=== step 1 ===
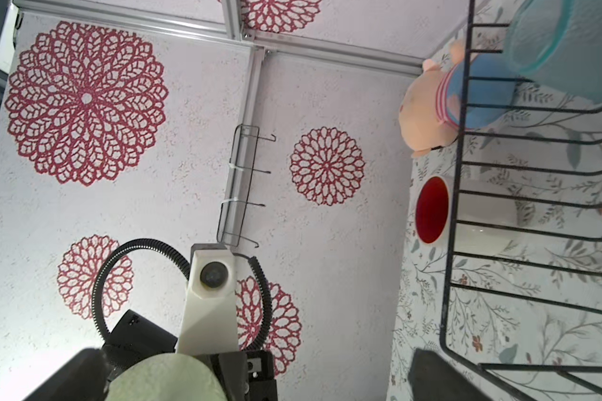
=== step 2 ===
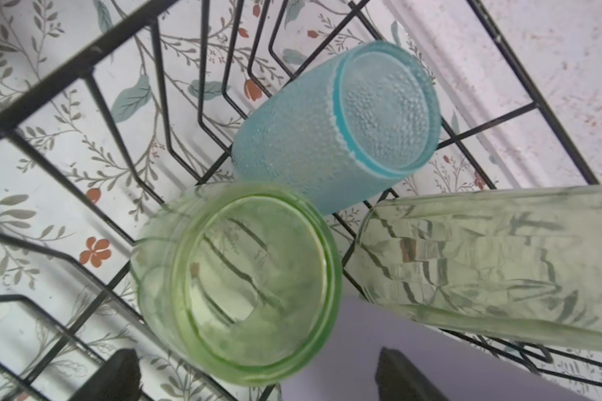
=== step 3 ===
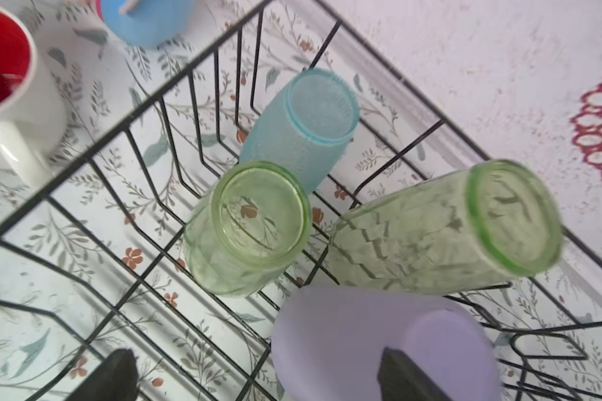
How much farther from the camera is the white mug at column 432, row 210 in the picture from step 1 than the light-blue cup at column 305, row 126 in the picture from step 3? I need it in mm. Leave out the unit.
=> 220
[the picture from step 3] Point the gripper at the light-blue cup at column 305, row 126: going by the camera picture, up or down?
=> up
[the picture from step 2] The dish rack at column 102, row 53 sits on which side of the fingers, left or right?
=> left
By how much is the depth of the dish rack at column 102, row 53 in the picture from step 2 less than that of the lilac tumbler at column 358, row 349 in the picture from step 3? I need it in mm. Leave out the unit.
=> 66
